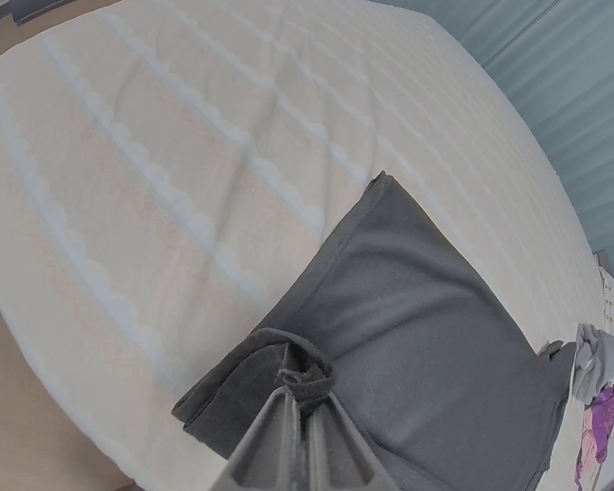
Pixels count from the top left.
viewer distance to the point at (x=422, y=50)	52.2 centimetres
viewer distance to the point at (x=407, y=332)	21.1 centimetres
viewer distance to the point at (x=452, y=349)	22.7 centimetres
